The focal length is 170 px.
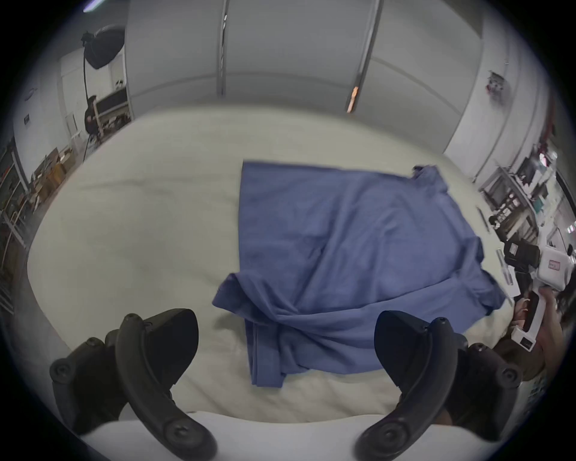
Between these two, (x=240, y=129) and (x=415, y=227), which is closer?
(x=415, y=227)

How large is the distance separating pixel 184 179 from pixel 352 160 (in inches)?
15.07

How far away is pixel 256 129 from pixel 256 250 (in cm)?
38.8

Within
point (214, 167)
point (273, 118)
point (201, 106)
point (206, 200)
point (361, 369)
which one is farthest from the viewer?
point (201, 106)

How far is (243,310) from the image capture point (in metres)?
0.150

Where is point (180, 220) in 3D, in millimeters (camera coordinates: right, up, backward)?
(-161, 16, -222)

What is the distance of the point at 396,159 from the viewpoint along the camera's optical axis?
459 mm

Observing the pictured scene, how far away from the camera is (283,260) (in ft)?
0.680

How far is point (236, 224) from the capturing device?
23.1 cm

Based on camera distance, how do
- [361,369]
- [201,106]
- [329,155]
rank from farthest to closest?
[201,106], [329,155], [361,369]

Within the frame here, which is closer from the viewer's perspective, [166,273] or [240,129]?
[166,273]

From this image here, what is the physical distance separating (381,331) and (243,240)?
18.4 cm

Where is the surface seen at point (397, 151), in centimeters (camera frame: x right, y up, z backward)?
(41.5, 30.4, -51.7)

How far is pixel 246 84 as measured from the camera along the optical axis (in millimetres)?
935

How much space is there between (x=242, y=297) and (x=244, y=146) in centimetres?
34.3

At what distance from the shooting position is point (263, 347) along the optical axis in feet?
0.464

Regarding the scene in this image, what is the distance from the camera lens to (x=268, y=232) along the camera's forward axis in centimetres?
22.8

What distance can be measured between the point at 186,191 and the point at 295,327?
10.50 inches

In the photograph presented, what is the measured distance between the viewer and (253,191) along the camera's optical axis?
270mm

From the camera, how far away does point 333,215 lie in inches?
10.31

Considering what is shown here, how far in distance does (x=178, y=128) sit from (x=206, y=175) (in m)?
0.346

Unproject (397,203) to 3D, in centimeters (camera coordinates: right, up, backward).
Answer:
(23.2, 5.9, -31.0)

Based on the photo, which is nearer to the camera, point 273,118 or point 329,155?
point 329,155
